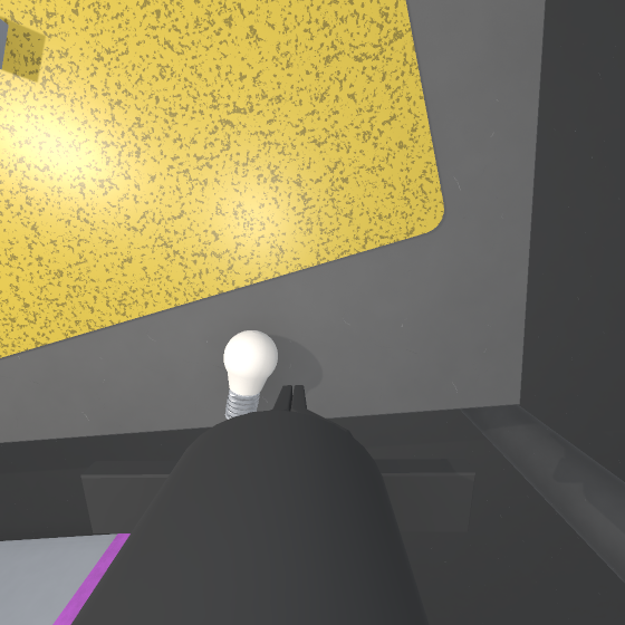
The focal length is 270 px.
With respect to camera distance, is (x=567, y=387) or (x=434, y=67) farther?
(x=567, y=387)

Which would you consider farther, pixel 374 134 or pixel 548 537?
pixel 548 537

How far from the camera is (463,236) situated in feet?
0.723

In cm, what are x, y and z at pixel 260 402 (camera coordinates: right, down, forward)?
(-4.8, 8.3, 25.1)

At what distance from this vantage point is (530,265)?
85.9 cm

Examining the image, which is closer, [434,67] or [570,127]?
[434,67]

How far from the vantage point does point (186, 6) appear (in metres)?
0.190

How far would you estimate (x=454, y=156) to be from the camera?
0.209 meters

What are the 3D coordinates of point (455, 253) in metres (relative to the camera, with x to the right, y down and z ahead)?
(0.117, -0.048, 0.223)

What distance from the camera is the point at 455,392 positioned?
247mm

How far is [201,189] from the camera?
0.700 ft

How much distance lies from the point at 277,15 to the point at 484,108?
16.3 cm

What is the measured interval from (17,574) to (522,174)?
1.748 m

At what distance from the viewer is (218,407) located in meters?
0.253

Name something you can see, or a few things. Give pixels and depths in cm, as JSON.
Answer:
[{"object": "bulb", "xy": [248, 369], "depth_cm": 20.0}]

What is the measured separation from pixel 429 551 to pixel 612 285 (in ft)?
3.818

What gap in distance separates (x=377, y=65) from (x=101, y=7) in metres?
0.198

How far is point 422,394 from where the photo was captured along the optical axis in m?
0.248
